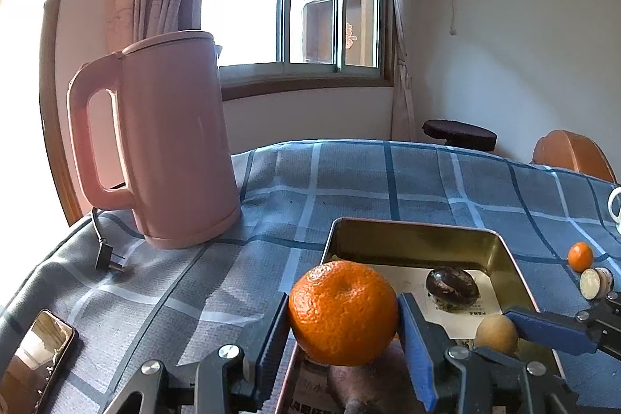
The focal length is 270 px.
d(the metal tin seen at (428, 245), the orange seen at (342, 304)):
6 in
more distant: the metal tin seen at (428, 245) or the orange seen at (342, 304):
The metal tin
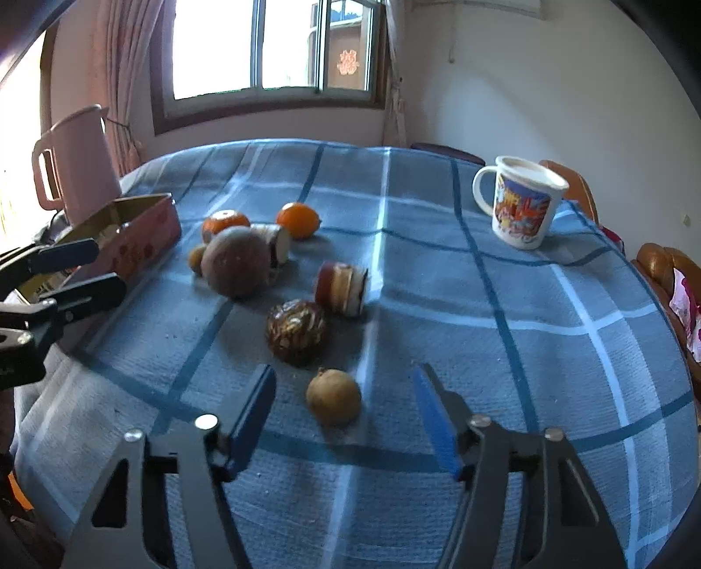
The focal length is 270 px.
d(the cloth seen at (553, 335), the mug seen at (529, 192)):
6 in
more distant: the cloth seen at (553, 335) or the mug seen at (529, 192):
The mug
